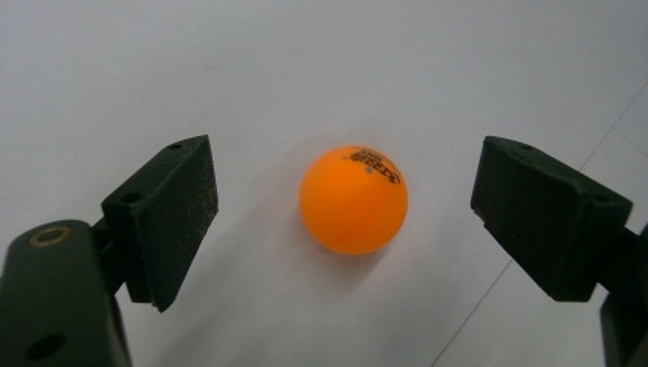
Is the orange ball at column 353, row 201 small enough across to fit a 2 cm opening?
no
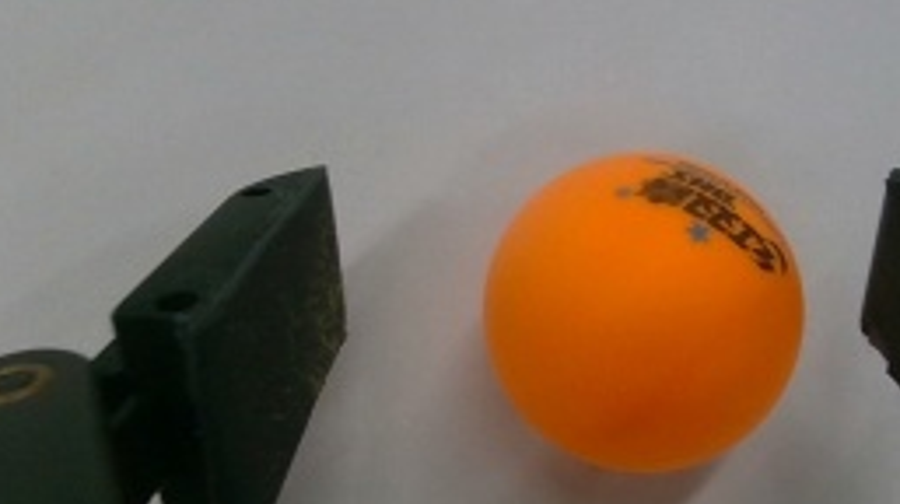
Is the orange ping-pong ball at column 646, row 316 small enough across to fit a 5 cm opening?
yes
